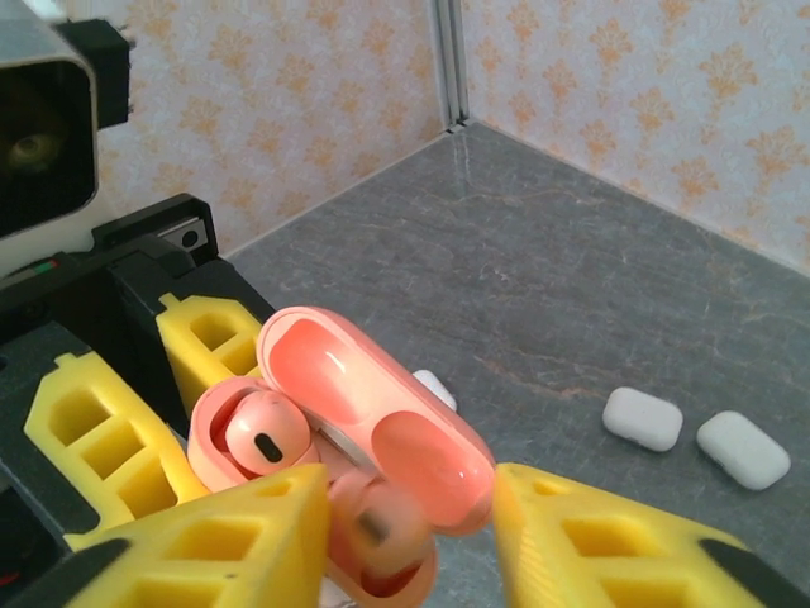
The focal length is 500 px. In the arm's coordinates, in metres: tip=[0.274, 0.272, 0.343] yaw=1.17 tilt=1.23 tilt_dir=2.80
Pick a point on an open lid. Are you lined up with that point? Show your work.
Open lid: at (373, 412)
Where the gripper would land if lowered vertically: (416, 498)
Offset right in the image ≈ -0.007 m
Offset up in the image ≈ 0.014 m
Image right, in the arm's axes = (cos(yaw), sin(yaw)) = (cos(1.17), sin(1.17)) = (0.390, 0.921)
Image up, in the arm's axes = (-sin(yaw), cos(yaw)) = (-0.921, 0.390)
Move = offset right × image right + offset up × image up = -0.007 × (0.390, 0.921) + 0.014 × (-0.921, 0.390) = (-0.016, -0.001) m
Goal = tip + move = (0.274, 0.272) + (-0.016, -0.001) = (0.258, 0.271) m
Length of the move = √((-0.016)² + (-0.001)²) = 0.016 m
Lined up (within 0.02 m)? 0.016 < 0.02, so yes
